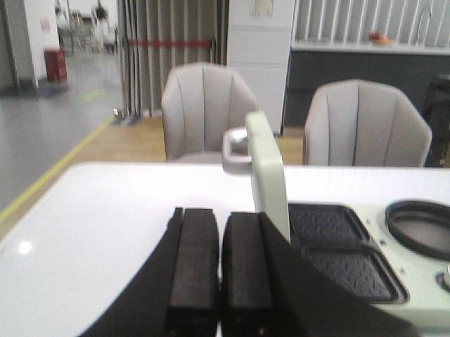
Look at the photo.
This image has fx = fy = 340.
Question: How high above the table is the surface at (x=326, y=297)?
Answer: 33.4 cm

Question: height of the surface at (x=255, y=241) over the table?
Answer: 32.7 cm

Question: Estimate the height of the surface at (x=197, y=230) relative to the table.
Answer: 32.8 cm

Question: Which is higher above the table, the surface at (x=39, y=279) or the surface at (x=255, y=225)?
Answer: the surface at (x=255, y=225)

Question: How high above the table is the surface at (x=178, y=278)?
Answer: 33.0 cm

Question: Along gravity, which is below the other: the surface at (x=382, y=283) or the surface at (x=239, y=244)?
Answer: the surface at (x=382, y=283)

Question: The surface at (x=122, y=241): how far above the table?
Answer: 0.0 cm

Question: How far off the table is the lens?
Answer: 38.6 cm

